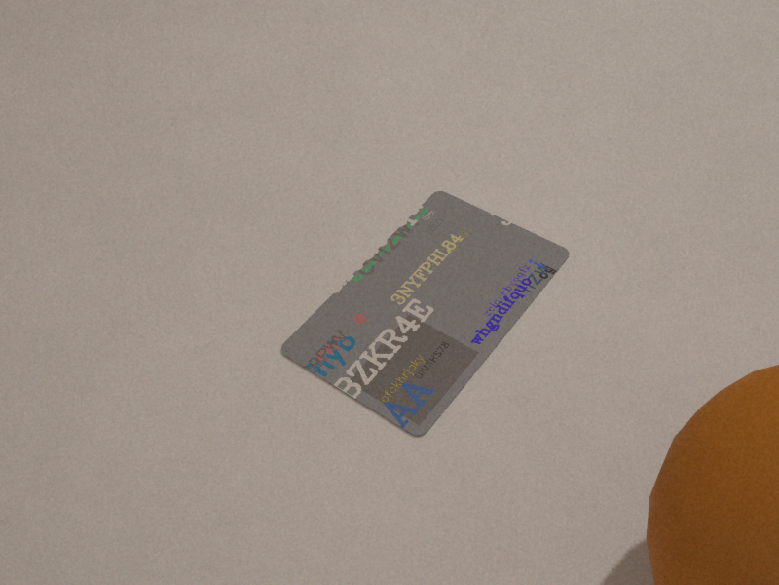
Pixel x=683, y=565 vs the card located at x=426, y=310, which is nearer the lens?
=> Pixel x=683, y=565.
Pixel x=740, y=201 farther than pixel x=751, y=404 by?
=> 4.9 in.
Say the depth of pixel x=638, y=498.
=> 8.7 in.
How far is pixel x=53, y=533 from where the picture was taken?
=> 8.8 in.
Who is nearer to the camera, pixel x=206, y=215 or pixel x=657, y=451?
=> Pixel x=657, y=451.
